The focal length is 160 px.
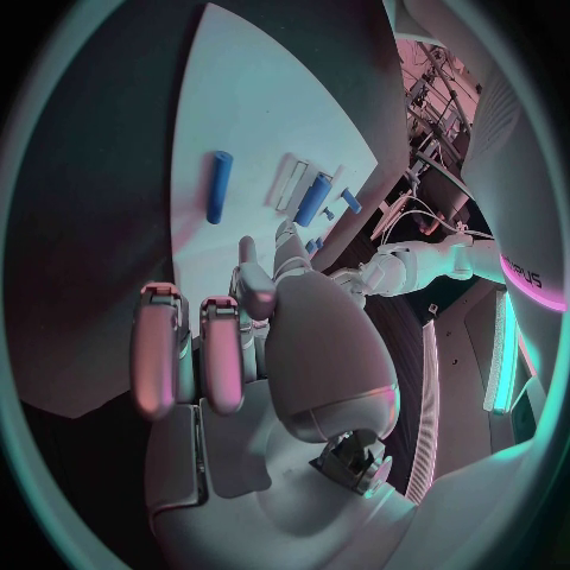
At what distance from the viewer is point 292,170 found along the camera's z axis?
0.481ft

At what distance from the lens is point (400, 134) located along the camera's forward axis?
252mm

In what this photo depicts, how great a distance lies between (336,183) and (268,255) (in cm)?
15.6

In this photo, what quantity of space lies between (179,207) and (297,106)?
12.1 cm

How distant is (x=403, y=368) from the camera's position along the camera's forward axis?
1488mm

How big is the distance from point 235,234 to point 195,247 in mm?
50

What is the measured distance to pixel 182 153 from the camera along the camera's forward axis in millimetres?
81

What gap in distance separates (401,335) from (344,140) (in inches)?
92.38

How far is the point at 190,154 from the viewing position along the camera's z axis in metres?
0.085

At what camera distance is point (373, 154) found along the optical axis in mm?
251

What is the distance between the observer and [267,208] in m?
0.184

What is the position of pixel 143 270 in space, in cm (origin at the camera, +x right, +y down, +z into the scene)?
(-13.5, -1.1, 12.1)

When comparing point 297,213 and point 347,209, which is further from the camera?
point 347,209

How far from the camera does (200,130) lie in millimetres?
77

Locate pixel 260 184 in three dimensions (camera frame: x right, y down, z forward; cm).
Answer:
(-2.0, -8.1, 15.0)

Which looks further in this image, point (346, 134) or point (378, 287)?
point (378, 287)

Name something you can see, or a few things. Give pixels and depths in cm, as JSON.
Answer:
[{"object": "cylinder", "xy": [219, 185], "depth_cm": 10.4}]
